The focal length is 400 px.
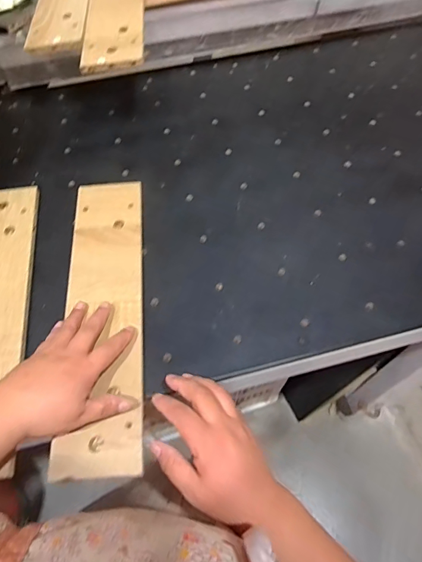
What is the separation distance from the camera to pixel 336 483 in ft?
4.07

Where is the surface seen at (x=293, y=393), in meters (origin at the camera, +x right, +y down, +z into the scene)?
(0.256, 0.347, 1.319)

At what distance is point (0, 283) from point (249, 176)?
1.231ft

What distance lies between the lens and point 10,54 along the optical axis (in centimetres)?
61.9

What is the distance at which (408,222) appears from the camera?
56.9cm

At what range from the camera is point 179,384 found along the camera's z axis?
407mm

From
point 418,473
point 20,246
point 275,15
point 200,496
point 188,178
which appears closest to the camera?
point 200,496

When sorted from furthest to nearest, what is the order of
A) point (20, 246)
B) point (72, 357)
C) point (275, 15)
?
point (275, 15), point (20, 246), point (72, 357)

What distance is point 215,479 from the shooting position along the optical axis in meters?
0.35

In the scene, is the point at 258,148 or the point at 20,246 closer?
the point at 20,246

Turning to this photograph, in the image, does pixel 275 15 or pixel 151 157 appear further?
pixel 275 15

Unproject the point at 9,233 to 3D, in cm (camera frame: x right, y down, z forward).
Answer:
(-27.3, -6.5, 52.6)

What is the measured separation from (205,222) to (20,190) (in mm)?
278

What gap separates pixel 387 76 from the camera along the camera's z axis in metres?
0.72

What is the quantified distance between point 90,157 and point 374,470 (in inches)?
46.53

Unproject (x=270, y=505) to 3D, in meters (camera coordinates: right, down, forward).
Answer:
(0.050, 0.191, 0.369)

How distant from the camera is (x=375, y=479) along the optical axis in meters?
1.25

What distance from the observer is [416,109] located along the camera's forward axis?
67.6cm

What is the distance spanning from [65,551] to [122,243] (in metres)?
0.34

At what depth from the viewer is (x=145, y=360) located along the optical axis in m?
0.46

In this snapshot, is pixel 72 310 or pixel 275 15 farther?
pixel 275 15

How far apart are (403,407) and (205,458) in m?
1.19

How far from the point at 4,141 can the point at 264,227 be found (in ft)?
1.46
